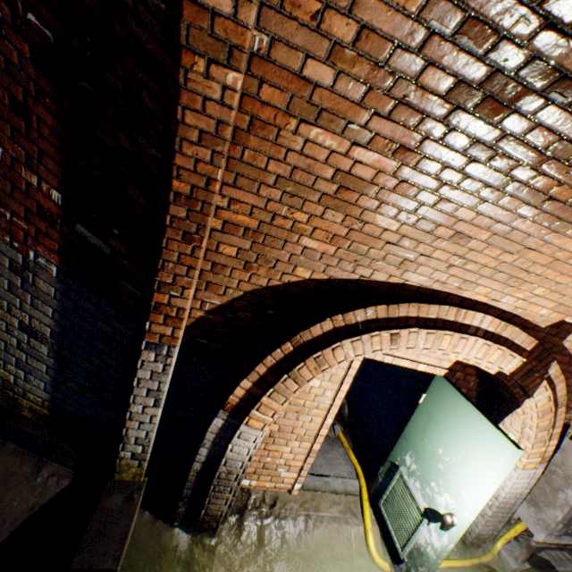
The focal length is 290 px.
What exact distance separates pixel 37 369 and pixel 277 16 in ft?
10.0

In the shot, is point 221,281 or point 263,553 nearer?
point 221,281

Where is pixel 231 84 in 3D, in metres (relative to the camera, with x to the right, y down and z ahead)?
(-0.25, -0.92, 1.30)

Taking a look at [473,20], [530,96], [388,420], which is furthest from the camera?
[388,420]

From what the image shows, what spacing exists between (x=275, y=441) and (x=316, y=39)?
3563mm

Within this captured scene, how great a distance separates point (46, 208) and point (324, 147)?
1971 mm

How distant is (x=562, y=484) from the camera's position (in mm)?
3570

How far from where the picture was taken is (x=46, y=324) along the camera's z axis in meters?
2.34

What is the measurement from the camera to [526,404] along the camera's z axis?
3.14 m

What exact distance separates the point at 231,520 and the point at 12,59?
425 centimetres

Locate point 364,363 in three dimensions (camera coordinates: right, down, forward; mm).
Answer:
(1491, 1474, 5453)

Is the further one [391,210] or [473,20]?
[391,210]

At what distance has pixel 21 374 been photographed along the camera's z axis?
2.45m

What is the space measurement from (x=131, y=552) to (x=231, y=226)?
3213mm

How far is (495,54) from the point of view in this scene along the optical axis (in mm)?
1092

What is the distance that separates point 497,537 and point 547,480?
1.17 meters

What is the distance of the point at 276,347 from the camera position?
241 cm

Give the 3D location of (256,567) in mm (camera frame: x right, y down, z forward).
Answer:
(-309, 2912, 2953)

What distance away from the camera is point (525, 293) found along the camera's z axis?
99.3 inches

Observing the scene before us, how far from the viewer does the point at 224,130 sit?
1483 millimetres

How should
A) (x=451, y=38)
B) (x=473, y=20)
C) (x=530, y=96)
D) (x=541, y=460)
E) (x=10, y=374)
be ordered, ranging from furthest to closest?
(x=541, y=460) → (x=10, y=374) → (x=530, y=96) → (x=451, y=38) → (x=473, y=20)

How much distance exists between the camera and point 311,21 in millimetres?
1109

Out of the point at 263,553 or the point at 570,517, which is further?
the point at 570,517
